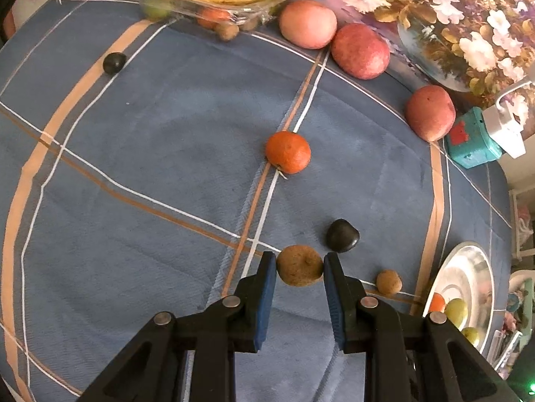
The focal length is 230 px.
Query: To make the dark fruit at pixel [341, 235] as far from the camera as the small brown fruit at pixel [298, 262], which way would the dark fruit at pixel [341, 235] need to move, toward the camera or away from the camera?
[a] away from the camera [b] toward the camera
Result: [b]
Query: If the dark fruit at pixel [341, 235] is ranked as less distant from the camera than the small brown fruit at pixel [298, 262], is that ranking correct or wrong?
[a] wrong [b] correct
Result: [a]
